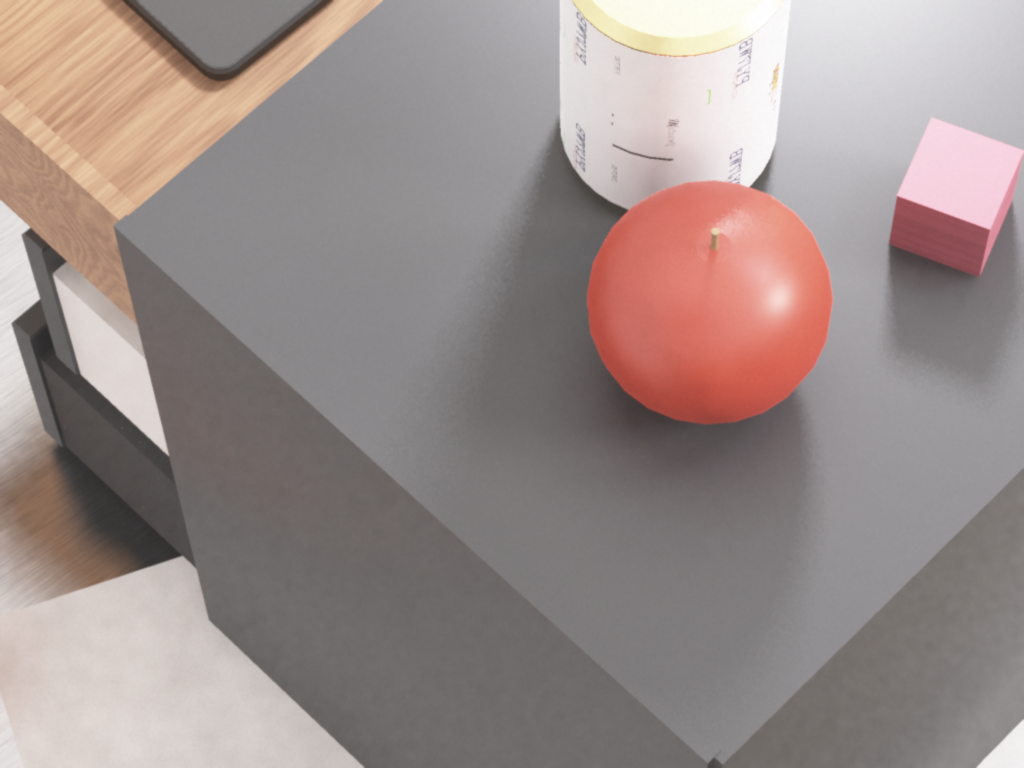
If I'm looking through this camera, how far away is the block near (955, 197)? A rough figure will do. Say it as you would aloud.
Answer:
one hundred eleven centimetres
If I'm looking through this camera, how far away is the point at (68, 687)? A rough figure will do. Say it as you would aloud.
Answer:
one hundred forty-four centimetres
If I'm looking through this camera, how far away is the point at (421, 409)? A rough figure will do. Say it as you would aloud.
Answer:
one hundred eleven centimetres
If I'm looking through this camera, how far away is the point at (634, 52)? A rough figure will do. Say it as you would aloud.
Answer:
one hundred five centimetres
